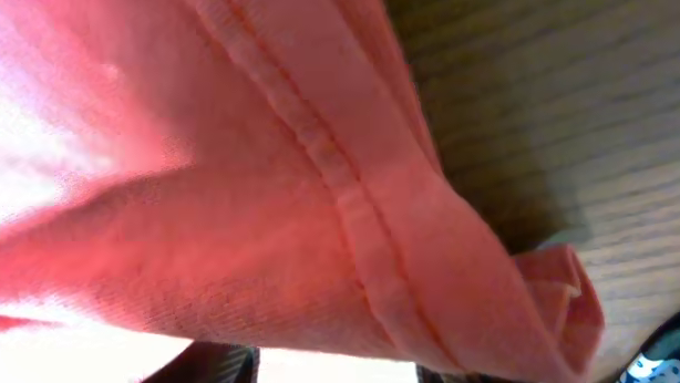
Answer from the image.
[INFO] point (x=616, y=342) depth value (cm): 10.1
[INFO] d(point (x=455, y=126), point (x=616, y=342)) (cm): 8.6
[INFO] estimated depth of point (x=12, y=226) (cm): 7.5
